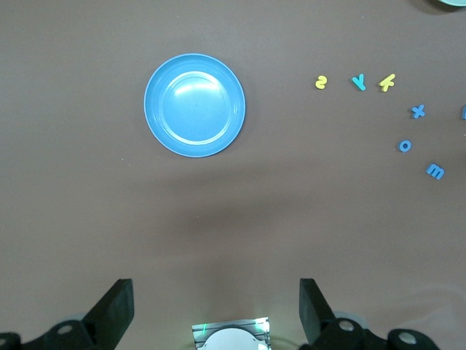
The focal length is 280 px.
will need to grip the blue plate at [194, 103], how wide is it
about 198 millimetres

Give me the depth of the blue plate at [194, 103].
about 566 millimetres

